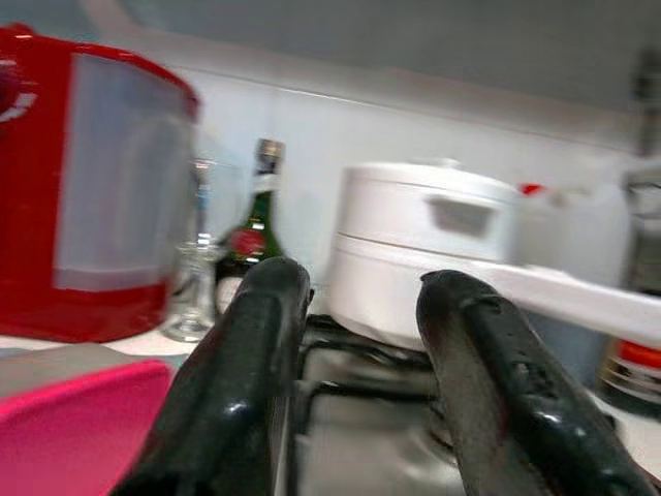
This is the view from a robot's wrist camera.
<question>Depth estimate for the spot at (242, 240), please.
(a) 0.751 meters
(b) 0.493 meters
(c) 1.144 meters</question>
<answer>(b) 0.493 meters</answer>
<question>What's the camera depth reading for the spot at (238, 214)?
(a) 0.518 meters
(b) 0.287 meters</question>
<answer>(a) 0.518 meters</answer>
<question>Estimate how far from the lens the spot at (377, 440) is.
(a) 0.153 meters
(b) 0.281 meters
(c) 0.083 meters</question>
<answer>(b) 0.281 meters</answer>
<question>Estimate how far from the lens the spot at (570, 202) is.
(a) 0.491 meters
(b) 1.522 meters
(c) 0.716 meters
(d) 1.044 meters</question>
<answer>(a) 0.491 meters</answer>
<question>Checking: how far is the spot at (242, 240) from the spot at (238, 214)?
(a) 0.030 meters
(b) 0.043 meters</question>
<answer>(b) 0.043 meters</answer>
<question>From the camera's point of view, how much farther is the spot at (364, 282) than the spot at (396, 443)?
(a) 0.496 meters
(b) 0.236 meters
(c) 0.113 meters</question>
<answer>(c) 0.113 meters</answer>
<question>What is the Euclidean distance between the spot at (570, 202) and the spot at (186, 107)?
(a) 0.454 meters
(b) 0.142 meters
(c) 0.254 meters</question>
<answer>(a) 0.454 meters</answer>
<question>Find the depth of the spot at (186, 107).
(a) 0.209 meters
(b) 0.448 meters</question>
<answer>(b) 0.448 meters</answer>
